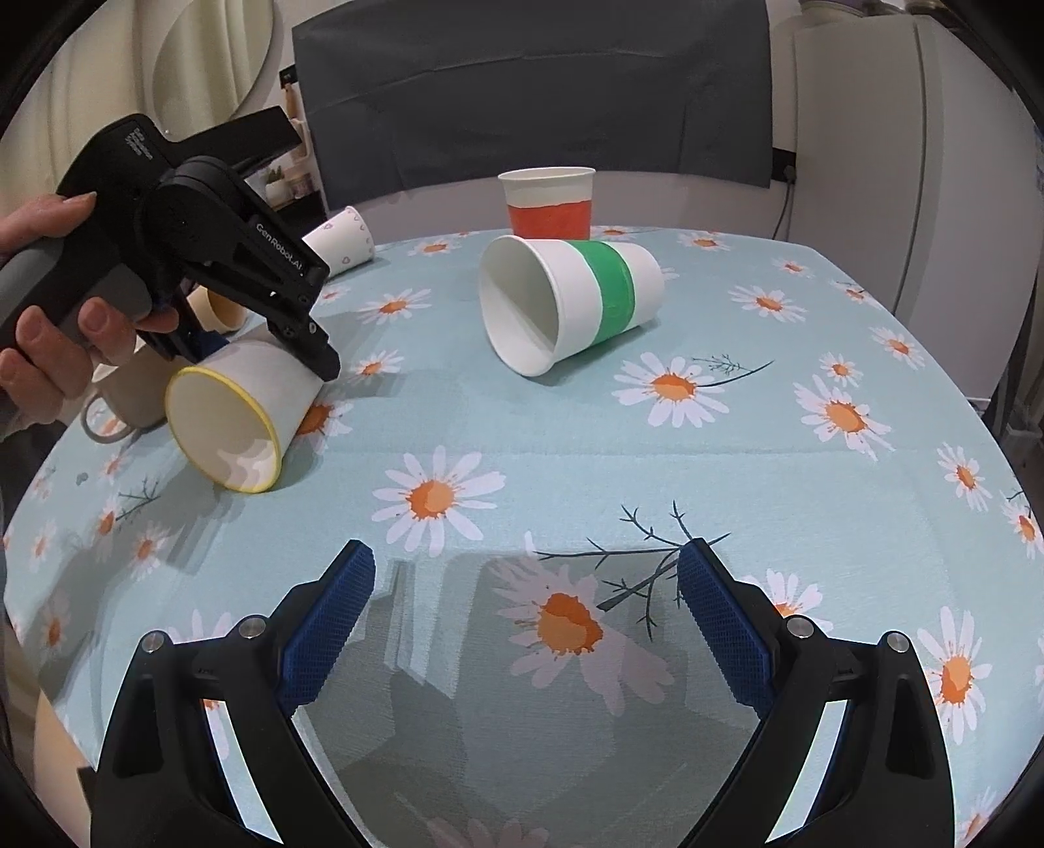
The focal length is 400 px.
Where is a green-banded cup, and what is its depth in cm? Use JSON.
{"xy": [575, 301], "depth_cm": 17.2}
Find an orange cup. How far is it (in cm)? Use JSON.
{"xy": [552, 202], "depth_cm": 24.1}
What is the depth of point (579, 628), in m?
0.12
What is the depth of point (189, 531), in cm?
15.4
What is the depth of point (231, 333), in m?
0.33
